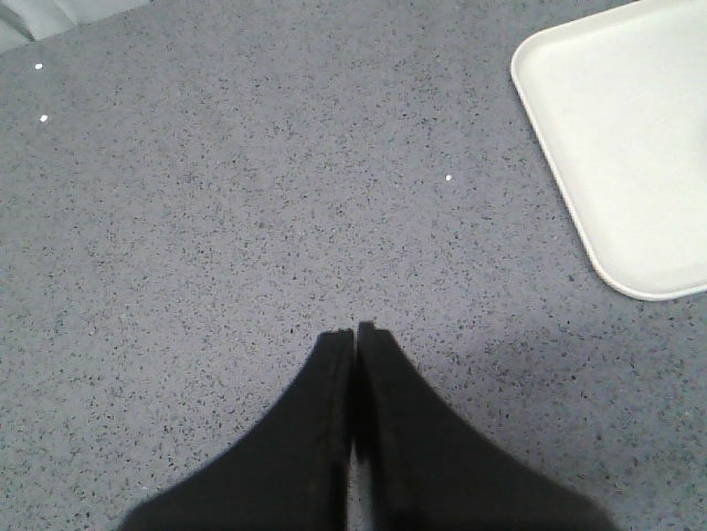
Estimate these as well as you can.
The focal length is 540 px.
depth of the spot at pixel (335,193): 40.8 cm
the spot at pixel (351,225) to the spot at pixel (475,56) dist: 17.1 cm
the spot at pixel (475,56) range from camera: 43.2 cm
